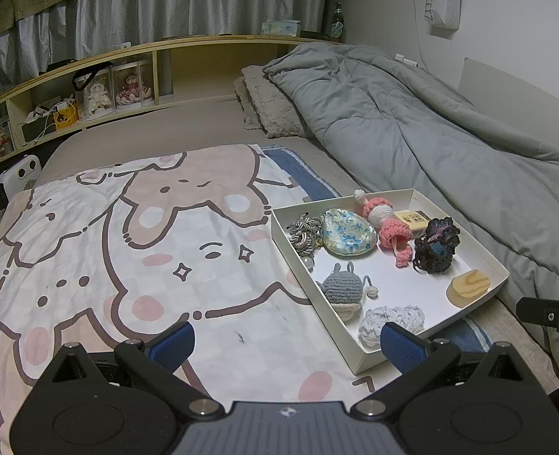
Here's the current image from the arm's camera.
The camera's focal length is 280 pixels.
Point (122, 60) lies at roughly 92.5 cm from the camera.
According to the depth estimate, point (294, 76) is 84.0 cm from the camera.
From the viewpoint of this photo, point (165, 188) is 56.8 cm away.
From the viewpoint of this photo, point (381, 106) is 74.8 cm away.
